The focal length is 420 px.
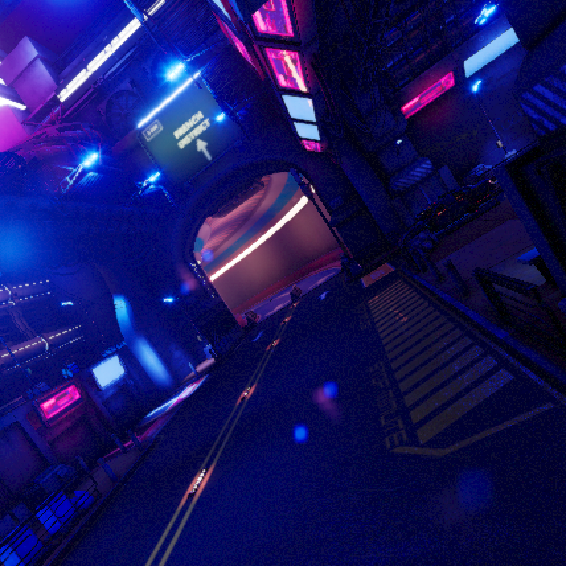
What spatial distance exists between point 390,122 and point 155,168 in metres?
18.1

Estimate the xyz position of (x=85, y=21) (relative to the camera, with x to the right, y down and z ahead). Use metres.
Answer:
(-19.50, -25.16, 43.03)

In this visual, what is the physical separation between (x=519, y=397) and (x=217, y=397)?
14.8 m

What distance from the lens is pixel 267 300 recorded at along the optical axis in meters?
62.5

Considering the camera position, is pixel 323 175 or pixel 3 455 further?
pixel 323 175

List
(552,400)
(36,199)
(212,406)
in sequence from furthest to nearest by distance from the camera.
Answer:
(36,199), (212,406), (552,400)

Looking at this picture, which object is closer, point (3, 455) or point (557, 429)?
point (557, 429)

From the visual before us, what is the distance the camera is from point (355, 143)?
32.9 metres

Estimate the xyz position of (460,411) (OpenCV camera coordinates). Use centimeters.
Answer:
(287, 214, 697)

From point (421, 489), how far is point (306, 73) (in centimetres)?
1414

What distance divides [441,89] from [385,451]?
103 feet

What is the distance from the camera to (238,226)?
63492mm

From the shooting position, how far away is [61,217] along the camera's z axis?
21.5 m

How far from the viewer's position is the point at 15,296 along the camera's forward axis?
101ft

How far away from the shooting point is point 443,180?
29858 millimetres

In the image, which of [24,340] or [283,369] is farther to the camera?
[24,340]

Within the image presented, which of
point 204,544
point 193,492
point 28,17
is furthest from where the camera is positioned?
point 28,17

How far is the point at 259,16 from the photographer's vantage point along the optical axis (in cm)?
1211

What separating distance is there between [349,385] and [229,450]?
3895 mm

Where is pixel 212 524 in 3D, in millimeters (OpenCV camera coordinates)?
(-1438, 4894, 7955)

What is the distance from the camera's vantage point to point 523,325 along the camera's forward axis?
8.20m

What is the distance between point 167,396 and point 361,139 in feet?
73.7

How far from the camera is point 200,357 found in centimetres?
3605
